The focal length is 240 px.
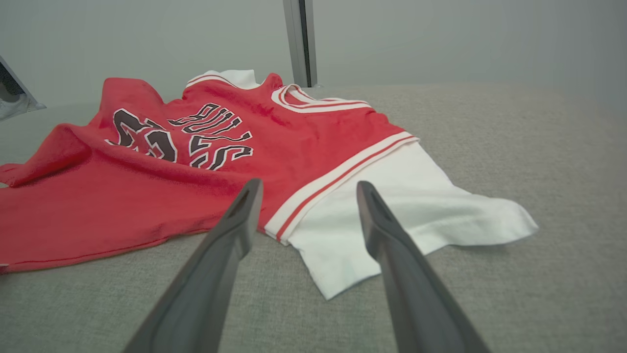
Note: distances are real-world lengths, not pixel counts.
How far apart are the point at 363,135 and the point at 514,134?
0.504 ft

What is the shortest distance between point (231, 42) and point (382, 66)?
1.298 ft

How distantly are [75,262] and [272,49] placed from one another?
59.6 cm

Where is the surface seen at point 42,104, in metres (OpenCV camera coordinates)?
(-0.984, -0.254, 0.826)

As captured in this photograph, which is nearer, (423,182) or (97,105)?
(423,182)

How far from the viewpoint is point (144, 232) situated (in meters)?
0.17

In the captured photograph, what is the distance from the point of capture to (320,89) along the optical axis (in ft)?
1.22

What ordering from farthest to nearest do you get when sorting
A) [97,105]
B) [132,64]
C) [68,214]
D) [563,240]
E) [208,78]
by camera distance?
[132,64] > [97,105] > [208,78] > [68,214] > [563,240]

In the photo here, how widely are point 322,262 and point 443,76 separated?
65.0cm

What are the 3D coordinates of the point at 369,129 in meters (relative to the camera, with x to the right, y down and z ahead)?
(0.056, -0.043, 0.234)

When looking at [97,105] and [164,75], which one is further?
[164,75]

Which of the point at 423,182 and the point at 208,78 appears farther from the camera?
the point at 208,78

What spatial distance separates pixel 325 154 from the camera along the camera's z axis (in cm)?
21.2

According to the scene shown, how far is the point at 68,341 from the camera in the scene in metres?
0.13

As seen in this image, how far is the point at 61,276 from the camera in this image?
0.508 feet

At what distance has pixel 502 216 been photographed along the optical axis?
0.14 metres

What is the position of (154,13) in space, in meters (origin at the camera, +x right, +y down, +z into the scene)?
(-0.395, -0.404, 0.587)

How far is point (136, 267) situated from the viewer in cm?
15.6

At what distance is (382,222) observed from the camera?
84 millimetres

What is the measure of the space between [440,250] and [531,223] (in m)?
0.05

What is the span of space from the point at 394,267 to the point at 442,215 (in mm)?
100

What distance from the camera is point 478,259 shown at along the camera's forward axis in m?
0.14

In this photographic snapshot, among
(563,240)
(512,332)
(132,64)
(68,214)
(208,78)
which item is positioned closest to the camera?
(512,332)
